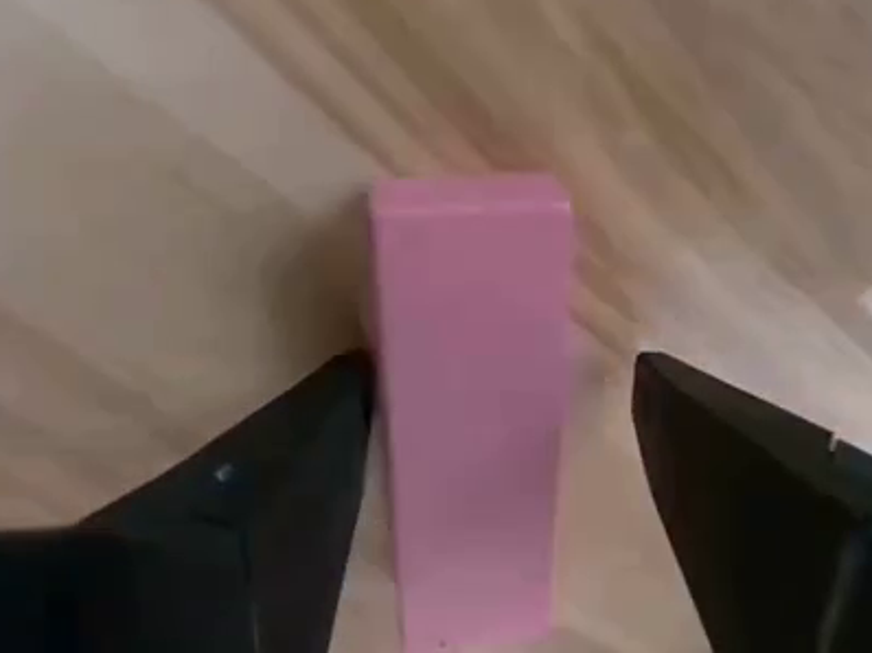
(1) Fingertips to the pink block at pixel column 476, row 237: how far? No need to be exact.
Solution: 4 centimetres
